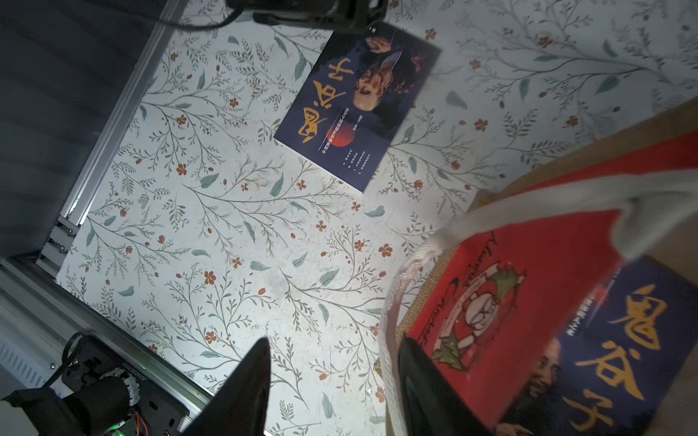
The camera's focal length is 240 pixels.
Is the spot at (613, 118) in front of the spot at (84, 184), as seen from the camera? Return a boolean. True
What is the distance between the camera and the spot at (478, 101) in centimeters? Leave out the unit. 33.8
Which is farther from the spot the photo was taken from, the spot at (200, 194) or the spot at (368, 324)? spot at (200, 194)
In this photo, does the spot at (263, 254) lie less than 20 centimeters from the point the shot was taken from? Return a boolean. False
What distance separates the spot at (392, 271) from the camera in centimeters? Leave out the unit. 32.5
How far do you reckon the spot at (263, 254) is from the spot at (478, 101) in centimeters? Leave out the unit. 36.1
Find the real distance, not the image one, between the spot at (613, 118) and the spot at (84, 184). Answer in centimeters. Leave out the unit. 78.8
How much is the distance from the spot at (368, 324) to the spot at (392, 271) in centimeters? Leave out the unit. 7.2
